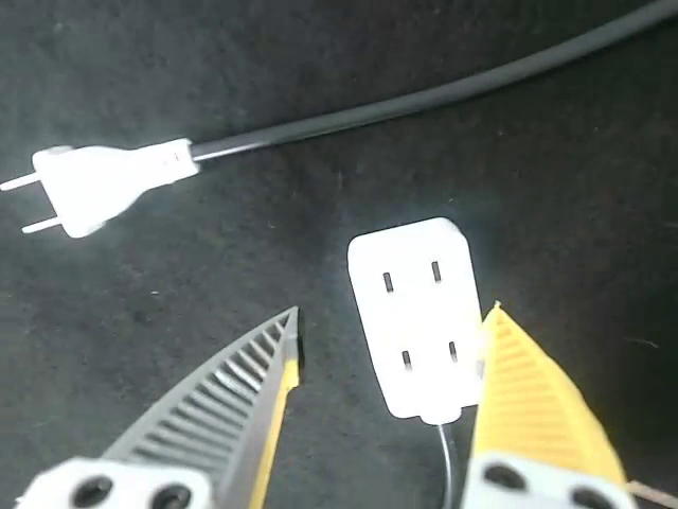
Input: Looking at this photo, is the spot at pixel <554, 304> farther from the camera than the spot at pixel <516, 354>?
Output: Yep
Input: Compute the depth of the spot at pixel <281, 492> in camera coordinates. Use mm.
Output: About 176 mm
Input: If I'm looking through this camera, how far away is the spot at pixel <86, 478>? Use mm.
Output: About 73 mm
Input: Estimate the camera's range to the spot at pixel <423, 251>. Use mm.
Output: About 132 mm
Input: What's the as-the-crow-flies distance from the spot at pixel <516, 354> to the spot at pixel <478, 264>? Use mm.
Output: About 37 mm
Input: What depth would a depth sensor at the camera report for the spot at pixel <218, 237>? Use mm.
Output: About 145 mm
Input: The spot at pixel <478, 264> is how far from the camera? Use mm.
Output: About 141 mm
